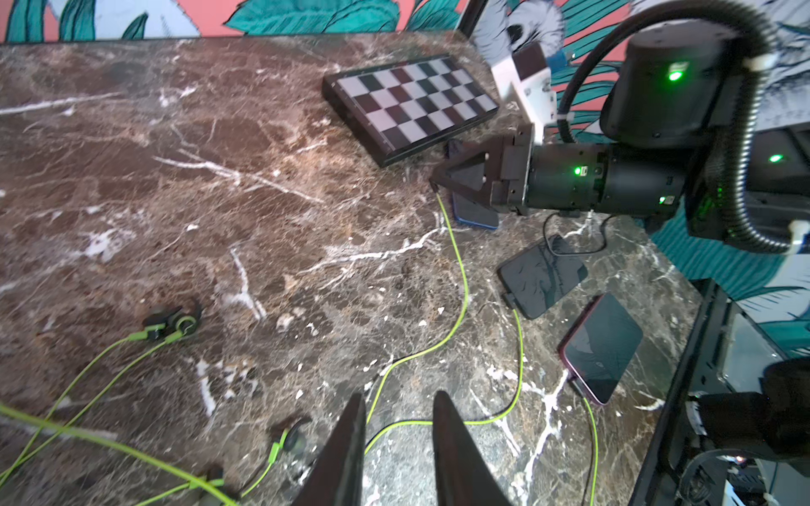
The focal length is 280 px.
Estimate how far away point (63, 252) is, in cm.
22.5
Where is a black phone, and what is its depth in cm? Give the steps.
Location: (603, 340)
Endpoints: (573, 327), (627, 365)
Apparent span = sqrt((627 - 573)**2 + (365 - 327)**2) = 66 px
Physical span ~ 8.3 cm
Depth = focal length * physical span / apparent span = 280 * 8.3 / 66 = 35.2 cm
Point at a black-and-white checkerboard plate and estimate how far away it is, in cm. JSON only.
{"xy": [406, 104], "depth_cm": 41.8}
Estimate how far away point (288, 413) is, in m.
0.228
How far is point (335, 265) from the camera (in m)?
0.299
